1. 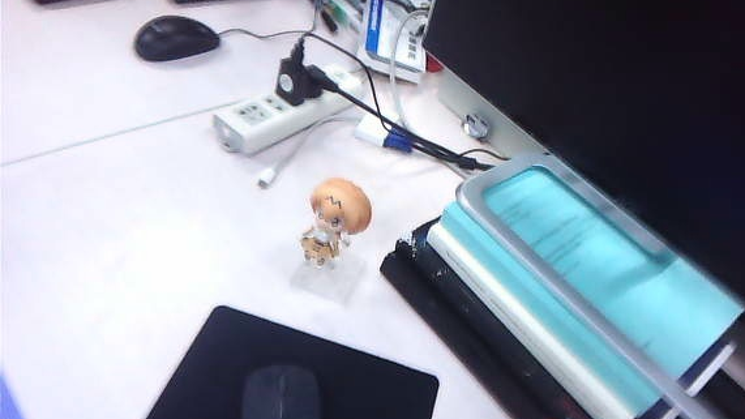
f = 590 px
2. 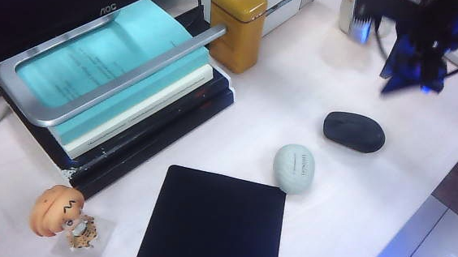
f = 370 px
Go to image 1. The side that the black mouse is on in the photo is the left.
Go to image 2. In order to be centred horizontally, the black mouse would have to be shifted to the left.
